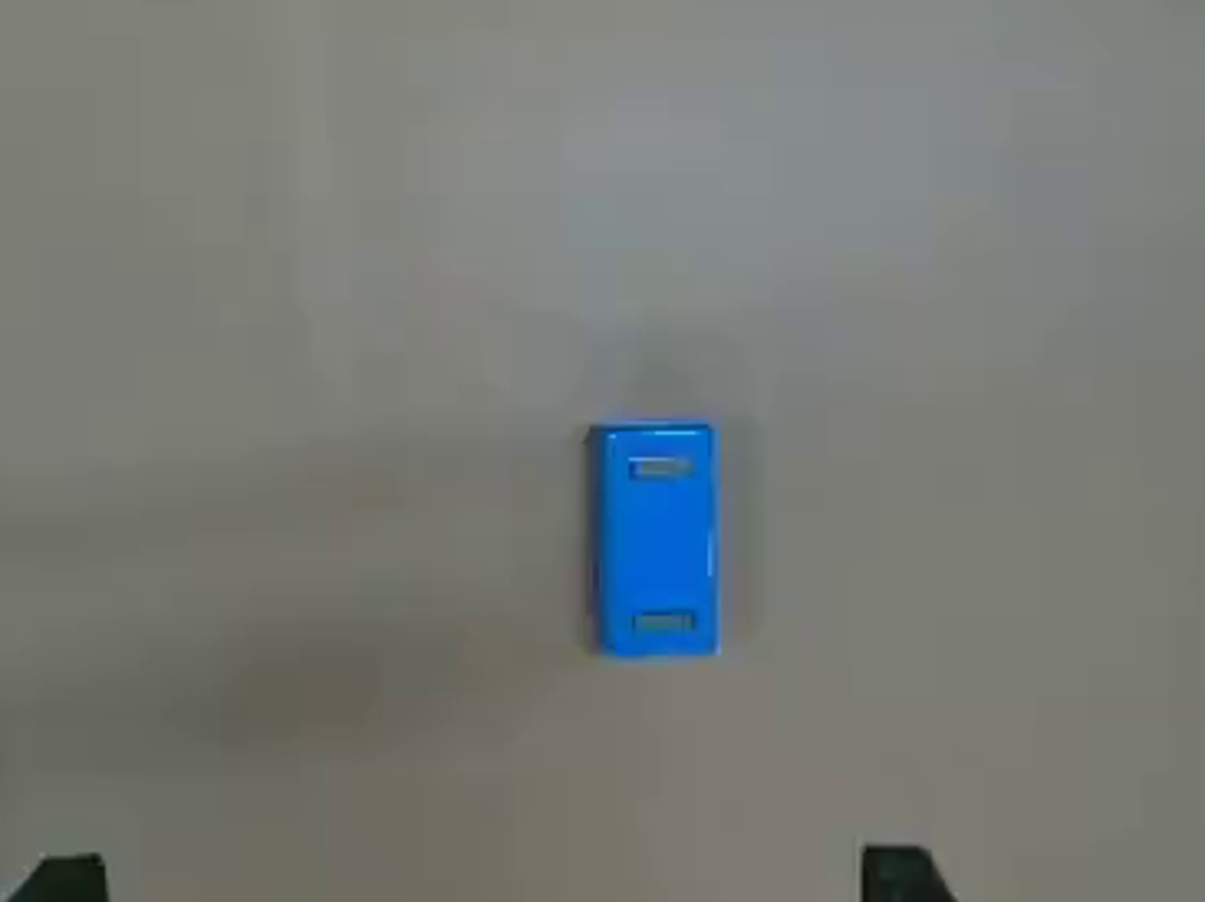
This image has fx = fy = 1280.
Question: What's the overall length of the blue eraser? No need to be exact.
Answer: Approx. 4 in

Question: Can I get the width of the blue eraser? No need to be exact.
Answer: Approx. 2 in

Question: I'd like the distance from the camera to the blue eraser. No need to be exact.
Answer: Approx. 23 in

